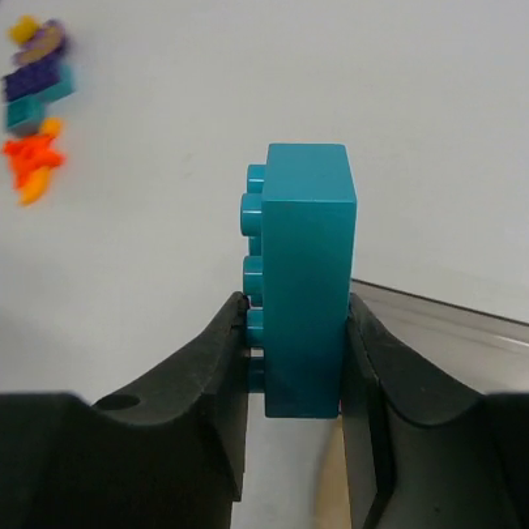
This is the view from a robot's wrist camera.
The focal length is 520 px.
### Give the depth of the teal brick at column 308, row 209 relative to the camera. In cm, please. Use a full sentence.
The z-distance from the camera to the teal brick at column 308, row 209 is 10.5cm.

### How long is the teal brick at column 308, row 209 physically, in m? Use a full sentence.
Taking its longest dimension, the teal brick at column 308, row 209 measures about 0.068m.

